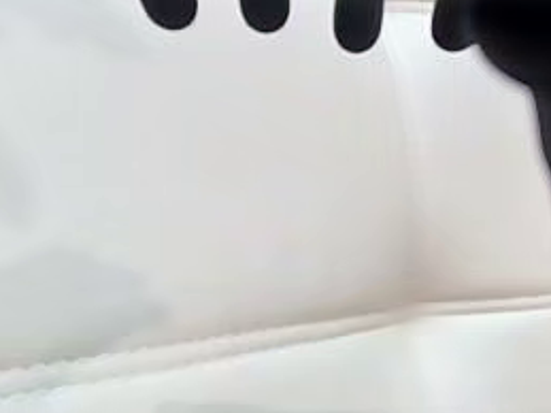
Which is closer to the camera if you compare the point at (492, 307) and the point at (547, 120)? The point at (547, 120)
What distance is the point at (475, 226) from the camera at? 32.1 cm
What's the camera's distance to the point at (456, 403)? 28.4 cm
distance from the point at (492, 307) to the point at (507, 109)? 11.8 cm
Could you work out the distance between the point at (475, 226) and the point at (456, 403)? 8.9 cm
